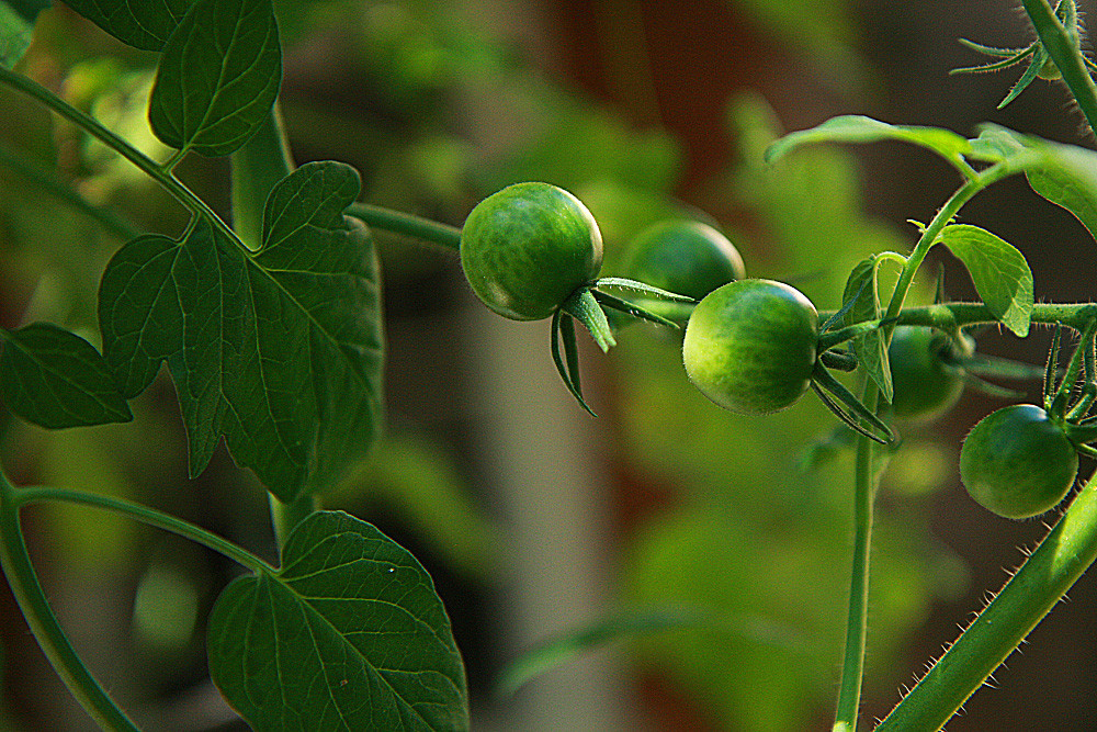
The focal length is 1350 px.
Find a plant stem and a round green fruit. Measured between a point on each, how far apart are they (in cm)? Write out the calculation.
Plant stem: pixel (146, 518), depth: about 19.4 cm
Round green fruit: pixel (529, 249), depth: about 17.5 cm
Offset in the image plane: about 6.7 cm
Depth offset = 19.4 - 17.5 = 1.9 cm
Straight-line distance = sqrt(offset in the image plane^2 + depth offset^2) = sqrt(6.7^2 + 1.9^2) = 7.0 cm
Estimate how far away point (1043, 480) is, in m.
0.180
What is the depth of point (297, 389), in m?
0.197
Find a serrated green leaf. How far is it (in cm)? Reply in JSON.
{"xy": [260, 334], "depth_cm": 19.3}
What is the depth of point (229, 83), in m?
0.183
